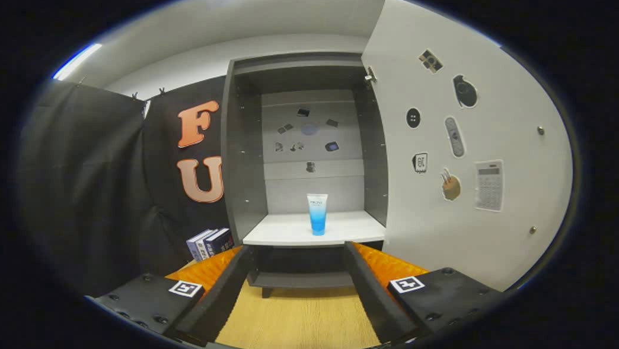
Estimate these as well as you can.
Estimate the true distance between the surface at column 213, row 199 and the surface at column 388, row 114.
[A] 598 millimetres [B] 971 millimetres

[B] 971 millimetres

What's the camera's distance to the surface at column 203, row 194?
[A] 3253 millimetres [B] 1782 millimetres [C] 977 millimetres

[C] 977 millimetres

Tell me the distance from the viewpoint to the surface at column 198, row 110.
[A] 1029 millimetres [B] 721 millimetres [C] 505 millimetres

[A] 1029 millimetres

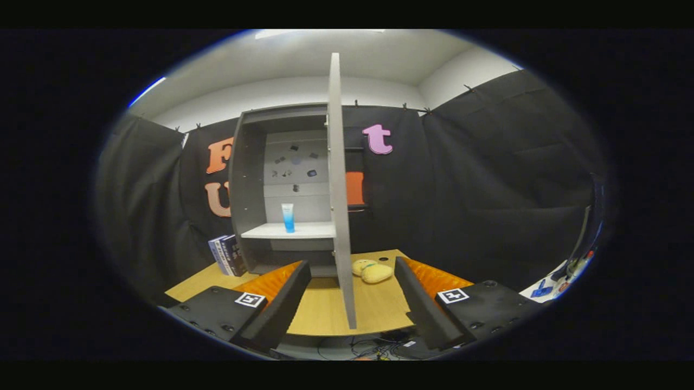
Estimate the true distance between the surface at column 308, row 72 and the surface at column 446, row 132.
[A] 1110 millimetres [B] 1654 millimetres

[B] 1654 millimetres

What's the camera's distance to the surface at column 348, row 142?
[A] 1211 millimetres [B] 570 millimetres [C] 268 millimetres

[A] 1211 millimetres

Tell me the distance from the viewpoint to the surface at column 308, row 72.
[A] 359 millimetres [B] 1436 millimetres [C] 718 millimetres [D] 2871 millimetres

[B] 1436 millimetres

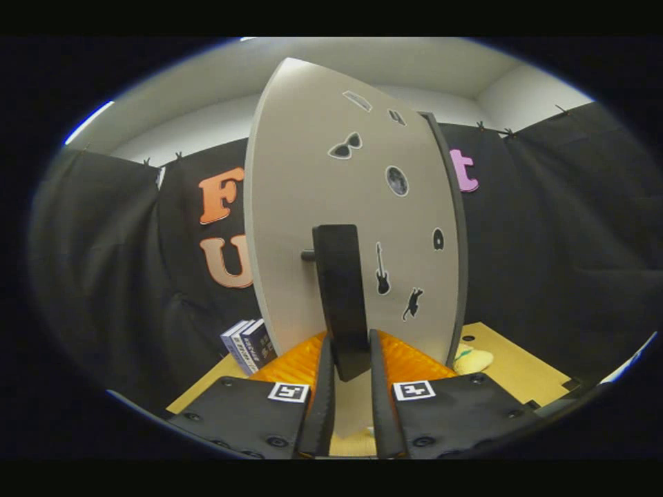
Estimate the true distance between the surface at column 510, row 370 and the surface at column 479, row 309.
[A] 526 millimetres [B] 861 millimetres

[A] 526 millimetres

What's the camera's distance to the surface at column 510, row 370?
[A] 2105 millimetres [B] 757 millimetres [C] 454 millimetres [D] 1262 millimetres

[C] 454 millimetres

Tell me the distance from the viewpoint to the surface at column 185, row 337.
[A] 1483 millimetres [B] 981 millimetres [C] 2241 millimetres [D] 3386 millimetres

[B] 981 millimetres

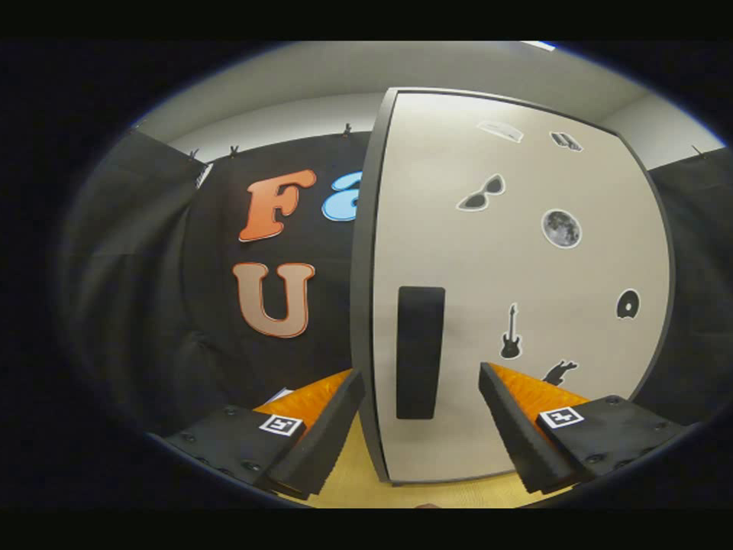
Estimate the true distance between the surface at column 473, row 290 and the surface at column 413, row 189.
[A] 41 millimetres [B] 120 millimetres [C] 70 millimetres [D] 24 millimetres

[B] 120 millimetres

What's the camera's distance to the surface at column 400, row 124?
[A] 1309 millimetres [B] 228 millimetres [C] 732 millimetres [D] 409 millimetres

[B] 228 millimetres

Tell me the distance from the viewpoint to the surface at column 238, row 321.
[A] 2465 millimetres [B] 4201 millimetres [C] 1446 millimetres [D] 849 millimetres

[D] 849 millimetres

